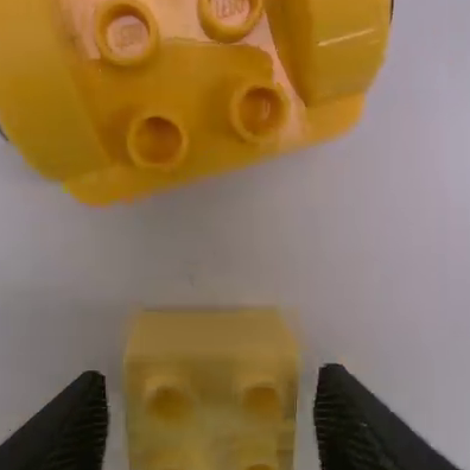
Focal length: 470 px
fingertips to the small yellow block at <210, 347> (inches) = 0.6
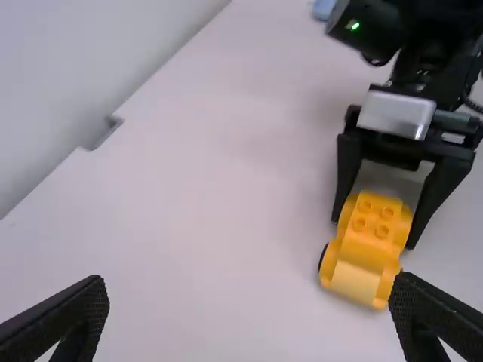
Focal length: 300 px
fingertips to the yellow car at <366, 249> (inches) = 6.0
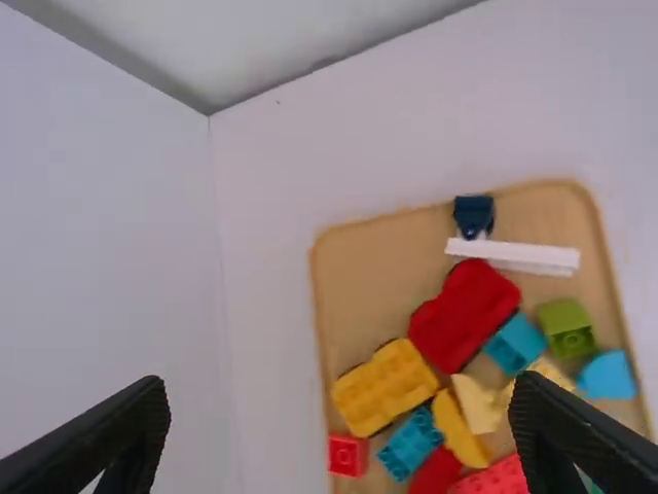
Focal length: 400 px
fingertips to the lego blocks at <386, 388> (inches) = 11.0
